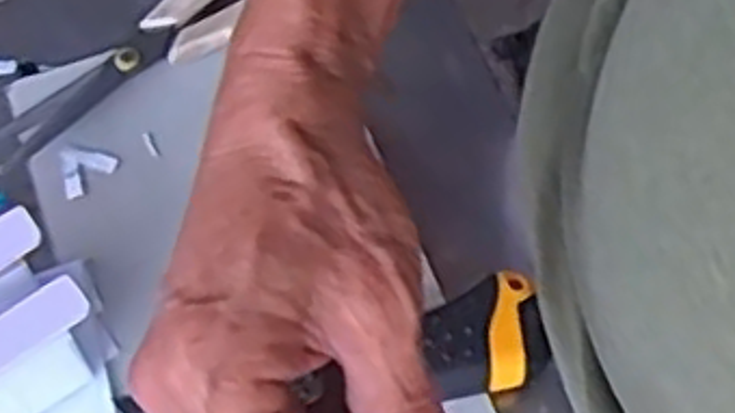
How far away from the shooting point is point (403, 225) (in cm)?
31.4

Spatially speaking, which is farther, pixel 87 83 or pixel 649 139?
pixel 87 83

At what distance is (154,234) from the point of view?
495 mm

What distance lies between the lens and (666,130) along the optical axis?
29.5 centimetres

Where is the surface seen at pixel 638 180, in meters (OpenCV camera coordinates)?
(0.066, -0.006, 0.304)

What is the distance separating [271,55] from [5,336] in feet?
0.547

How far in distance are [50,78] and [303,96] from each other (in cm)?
24.1

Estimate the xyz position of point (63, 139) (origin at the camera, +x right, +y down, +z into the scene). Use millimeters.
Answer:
(-127, -28, 503)

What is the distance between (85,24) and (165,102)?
6.1cm

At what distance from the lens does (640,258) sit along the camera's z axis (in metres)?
0.304

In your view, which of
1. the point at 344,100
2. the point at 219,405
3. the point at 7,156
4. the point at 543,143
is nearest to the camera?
the point at 219,405

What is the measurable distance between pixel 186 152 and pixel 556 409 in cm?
18.1

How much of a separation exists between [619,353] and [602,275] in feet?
0.067

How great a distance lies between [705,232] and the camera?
0.281 meters

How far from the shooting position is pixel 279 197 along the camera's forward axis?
0.993 ft

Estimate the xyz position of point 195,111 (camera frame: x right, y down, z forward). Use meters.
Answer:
(-0.073, -0.040, 0.514)

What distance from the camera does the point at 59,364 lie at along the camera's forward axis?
0.460 metres

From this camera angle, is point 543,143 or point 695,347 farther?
point 543,143

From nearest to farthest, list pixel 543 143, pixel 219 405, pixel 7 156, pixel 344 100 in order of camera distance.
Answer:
pixel 219 405 < pixel 344 100 < pixel 543 143 < pixel 7 156

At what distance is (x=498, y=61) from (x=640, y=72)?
14.9 centimetres

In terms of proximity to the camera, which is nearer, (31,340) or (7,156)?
(31,340)

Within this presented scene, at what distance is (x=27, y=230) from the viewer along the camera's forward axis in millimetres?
443

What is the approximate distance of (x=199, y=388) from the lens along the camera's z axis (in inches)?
11.26
